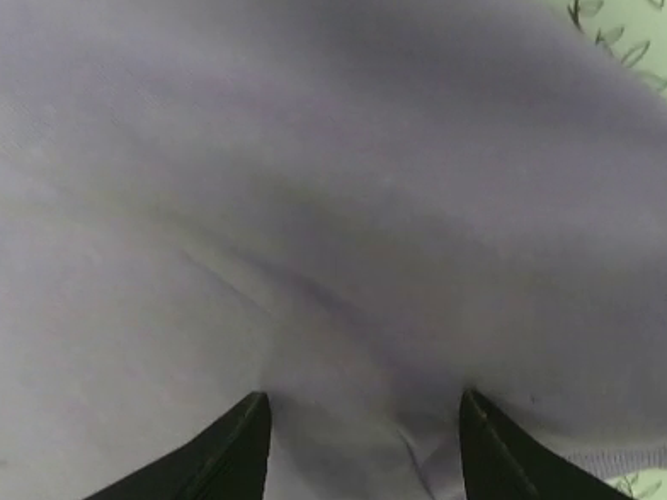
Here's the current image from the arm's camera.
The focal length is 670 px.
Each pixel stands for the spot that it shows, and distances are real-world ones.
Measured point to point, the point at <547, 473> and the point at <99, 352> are 11 cm apart.
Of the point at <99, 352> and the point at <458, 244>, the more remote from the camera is the point at <99, 352>.
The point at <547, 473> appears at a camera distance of 9 cm.
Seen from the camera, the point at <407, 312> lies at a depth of 14 cm.
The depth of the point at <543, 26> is 11 cm.
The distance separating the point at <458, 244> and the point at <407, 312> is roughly 2 cm.
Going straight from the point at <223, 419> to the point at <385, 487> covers 5 cm.
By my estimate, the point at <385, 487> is 15 cm from the camera.
